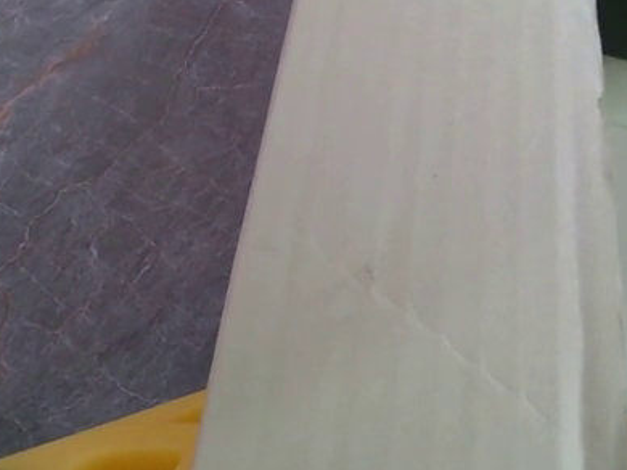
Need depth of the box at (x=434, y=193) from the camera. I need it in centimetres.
6.5 centimetres.
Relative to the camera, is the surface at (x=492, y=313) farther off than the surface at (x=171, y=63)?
No.
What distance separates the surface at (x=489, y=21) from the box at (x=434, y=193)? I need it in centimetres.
2.3 centimetres.
